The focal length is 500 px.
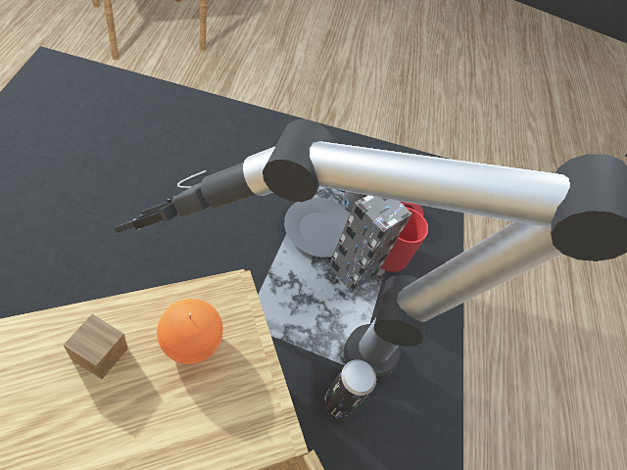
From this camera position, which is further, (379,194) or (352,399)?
(352,399)

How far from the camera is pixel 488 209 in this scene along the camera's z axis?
1.719ft

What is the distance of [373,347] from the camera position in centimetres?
81.1

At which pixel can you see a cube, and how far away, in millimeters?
[96, 346], 530 millimeters

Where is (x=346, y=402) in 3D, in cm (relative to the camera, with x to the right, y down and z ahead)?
(4.9, 25.2, 75.3)

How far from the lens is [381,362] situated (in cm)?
85.1

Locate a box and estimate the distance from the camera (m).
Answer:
[367, 239], 0.840 m

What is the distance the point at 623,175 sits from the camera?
48.0 centimetres

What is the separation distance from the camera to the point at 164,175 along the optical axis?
3.400ft

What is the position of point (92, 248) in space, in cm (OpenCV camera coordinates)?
(-40.1, 2.4, 91.3)

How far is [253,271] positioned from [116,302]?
14.37 inches

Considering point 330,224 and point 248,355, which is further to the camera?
point 330,224

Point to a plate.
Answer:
(315, 225)

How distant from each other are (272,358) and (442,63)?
7.720 feet

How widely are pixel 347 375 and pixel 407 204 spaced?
0.481 m

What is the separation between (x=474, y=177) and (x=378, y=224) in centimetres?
28.9

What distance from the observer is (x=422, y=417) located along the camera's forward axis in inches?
33.54

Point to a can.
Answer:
(350, 389)

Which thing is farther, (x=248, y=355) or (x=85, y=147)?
(x=85, y=147)

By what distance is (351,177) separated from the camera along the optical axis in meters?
0.588

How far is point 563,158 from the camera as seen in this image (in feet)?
7.687
